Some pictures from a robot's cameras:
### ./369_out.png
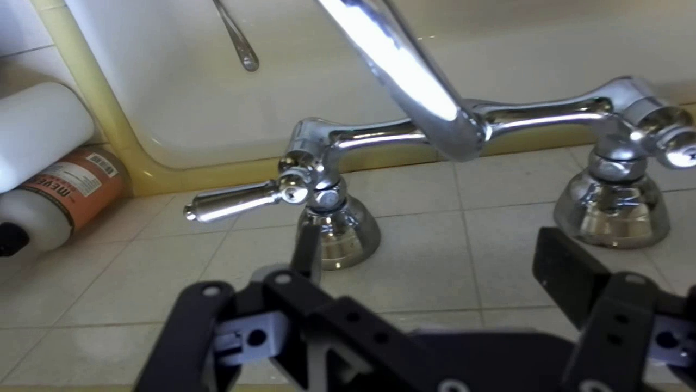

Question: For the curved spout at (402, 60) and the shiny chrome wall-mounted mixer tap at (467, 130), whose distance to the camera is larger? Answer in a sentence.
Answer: Out of the curved spout at (402, 60) and the shiny chrome wall-mounted mixer tap at (467, 130), the one further from the camera is the shiny chrome wall-mounted mixer tap.

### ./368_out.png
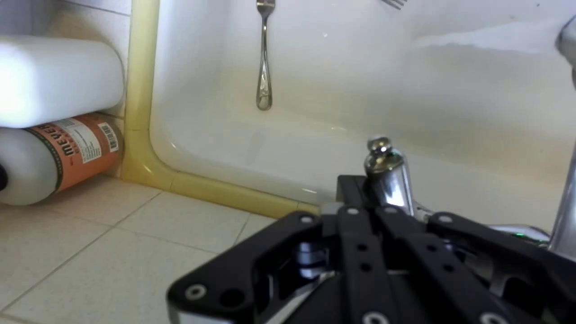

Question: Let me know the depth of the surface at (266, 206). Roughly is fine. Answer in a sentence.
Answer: The range from the camera to the surface at (266, 206) is 0.39 m.

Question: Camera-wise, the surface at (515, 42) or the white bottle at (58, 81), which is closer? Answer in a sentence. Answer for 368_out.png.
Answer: Of the surface at (515, 42) and the white bottle at (58, 81), the lower depth value goes to the white bottle at (58, 81).

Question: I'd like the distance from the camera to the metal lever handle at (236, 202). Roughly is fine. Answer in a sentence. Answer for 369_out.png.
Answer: From where the picture was taken, the metal lever handle at (236, 202) is about 0.24 m away.

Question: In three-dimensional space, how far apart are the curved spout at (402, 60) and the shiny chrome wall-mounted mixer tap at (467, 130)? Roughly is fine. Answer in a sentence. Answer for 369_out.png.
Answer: The straight-line distance between the curved spout at (402, 60) and the shiny chrome wall-mounted mixer tap at (467, 130) is 0.06 m.

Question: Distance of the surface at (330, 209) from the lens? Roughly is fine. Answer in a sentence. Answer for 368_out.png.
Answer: The camera sees the surface at (330, 209) at a depth of 0.14 m.

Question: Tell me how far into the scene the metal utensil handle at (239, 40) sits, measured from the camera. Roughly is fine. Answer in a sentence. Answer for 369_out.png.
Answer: The camera is separated from the metal utensil handle at (239, 40) by 0.55 m.

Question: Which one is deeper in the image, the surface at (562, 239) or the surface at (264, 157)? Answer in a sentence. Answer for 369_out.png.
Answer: Of the surface at (264, 157) and the surface at (562, 239), the one sitting further away is the surface at (264, 157).

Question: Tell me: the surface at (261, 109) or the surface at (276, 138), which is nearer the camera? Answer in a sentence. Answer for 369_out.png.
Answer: Out of the surface at (261, 109) and the surface at (276, 138), closest to the camera is the surface at (276, 138).

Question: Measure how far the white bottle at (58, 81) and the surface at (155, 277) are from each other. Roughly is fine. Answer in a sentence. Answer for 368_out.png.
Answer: The distance separating the white bottle at (58, 81) and the surface at (155, 277) is roughly 0.18 m.

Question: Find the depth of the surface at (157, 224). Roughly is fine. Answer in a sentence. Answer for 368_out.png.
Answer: The photo places the surface at (157, 224) at a depth of 0.32 m.

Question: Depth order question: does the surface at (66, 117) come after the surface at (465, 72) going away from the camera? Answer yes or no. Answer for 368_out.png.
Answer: No.

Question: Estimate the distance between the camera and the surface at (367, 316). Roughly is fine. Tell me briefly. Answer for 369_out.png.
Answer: The surface at (367, 316) is at a depth of 0.09 m.

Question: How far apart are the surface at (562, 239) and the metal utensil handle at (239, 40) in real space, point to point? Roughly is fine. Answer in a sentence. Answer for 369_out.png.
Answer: Going straight from the surface at (562, 239) to the metal utensil handle at (239, 40) covers 0.52 m.

